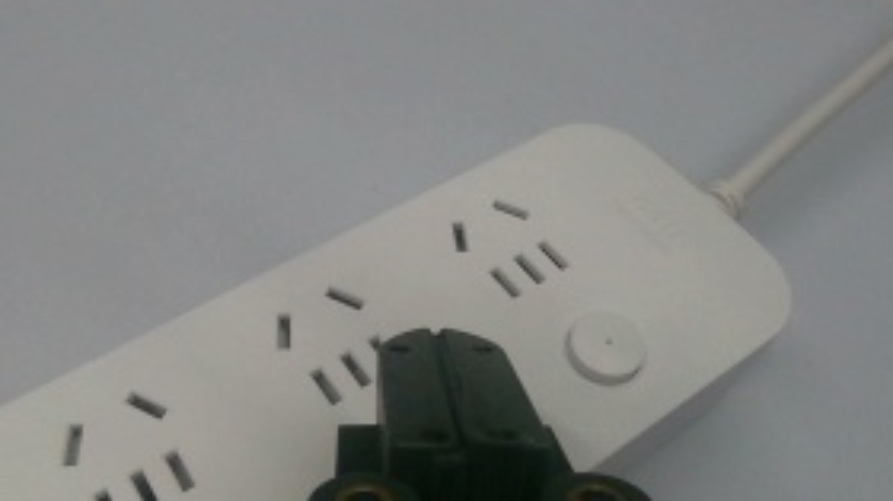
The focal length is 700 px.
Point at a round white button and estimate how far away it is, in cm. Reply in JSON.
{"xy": [607, 346], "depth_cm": 12.9}
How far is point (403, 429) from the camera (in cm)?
7.9
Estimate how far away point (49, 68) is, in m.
0.213
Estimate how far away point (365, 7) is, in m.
0.230
